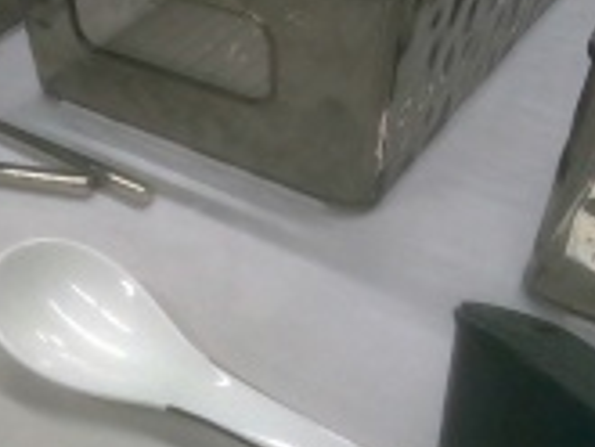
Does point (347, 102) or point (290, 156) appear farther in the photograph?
point (290, 156)

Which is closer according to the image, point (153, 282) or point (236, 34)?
point (153, 282)

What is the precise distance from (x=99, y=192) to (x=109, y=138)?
31 millimetres

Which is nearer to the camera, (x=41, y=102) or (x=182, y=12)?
(x=182, y=12)

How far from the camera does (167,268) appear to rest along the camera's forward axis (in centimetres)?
24.5

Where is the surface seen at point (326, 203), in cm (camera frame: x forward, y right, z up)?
(26.9, 0.8, 0.6)

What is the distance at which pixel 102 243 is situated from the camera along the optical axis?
9.96 inches

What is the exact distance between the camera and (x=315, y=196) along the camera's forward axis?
26.7 cm

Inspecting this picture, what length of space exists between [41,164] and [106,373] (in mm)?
109

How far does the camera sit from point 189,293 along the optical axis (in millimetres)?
237

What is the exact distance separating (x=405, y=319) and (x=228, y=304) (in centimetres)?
5.0

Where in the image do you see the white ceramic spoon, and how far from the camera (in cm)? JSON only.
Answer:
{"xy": [178, 365], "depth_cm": 21.1}

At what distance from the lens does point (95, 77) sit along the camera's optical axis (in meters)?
0.292

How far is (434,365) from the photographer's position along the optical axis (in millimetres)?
222

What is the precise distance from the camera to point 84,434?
19.8 cm

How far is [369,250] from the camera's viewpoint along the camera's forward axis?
25.4cm

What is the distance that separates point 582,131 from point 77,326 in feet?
0.451

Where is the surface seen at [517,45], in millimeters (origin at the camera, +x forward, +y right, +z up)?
(342, 84, 69)
